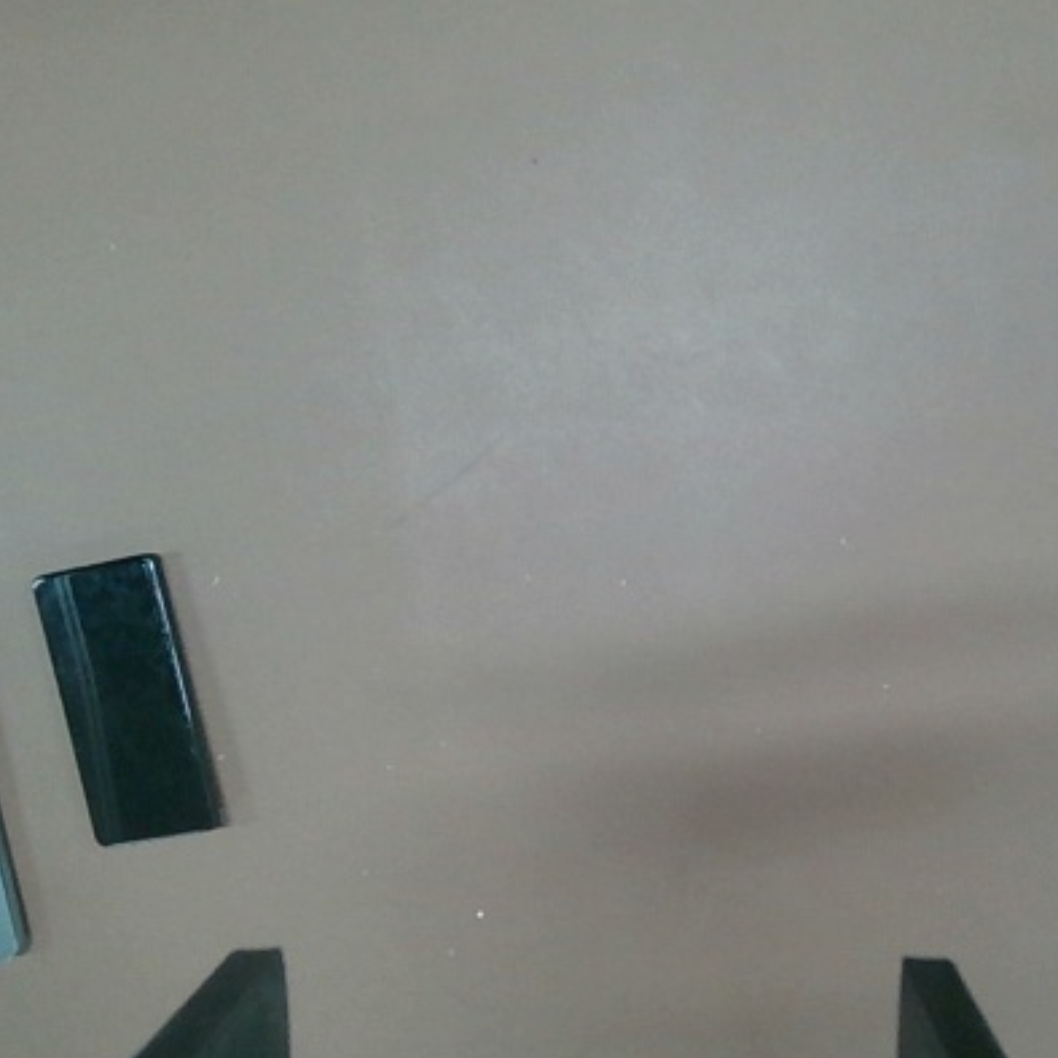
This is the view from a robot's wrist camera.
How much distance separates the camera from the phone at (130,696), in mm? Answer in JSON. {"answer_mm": 577}
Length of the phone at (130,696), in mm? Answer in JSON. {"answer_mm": 157}
